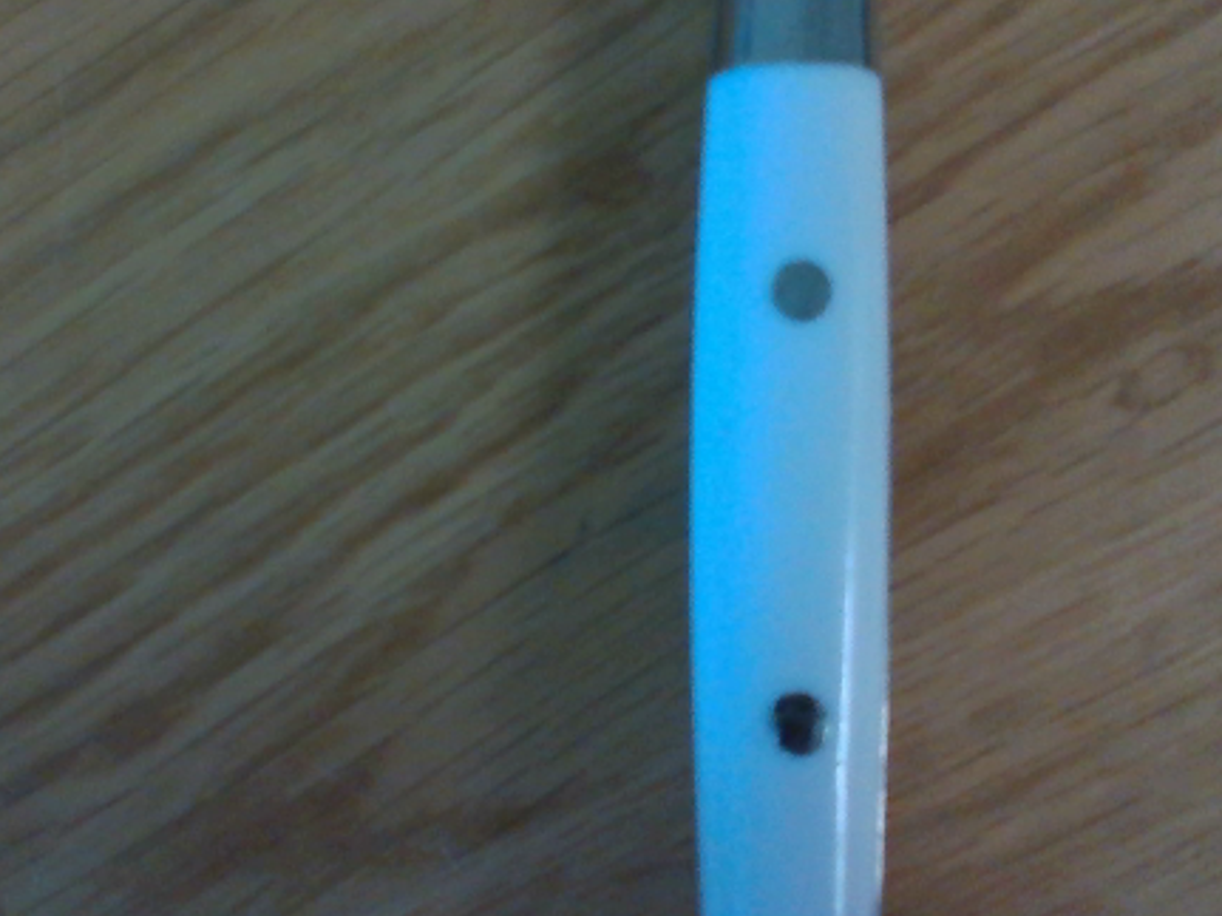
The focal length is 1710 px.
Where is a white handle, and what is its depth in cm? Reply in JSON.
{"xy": [789, 330], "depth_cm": 13.7}
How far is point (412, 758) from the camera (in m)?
0.152
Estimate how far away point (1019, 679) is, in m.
0.150
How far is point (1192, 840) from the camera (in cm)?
14.8
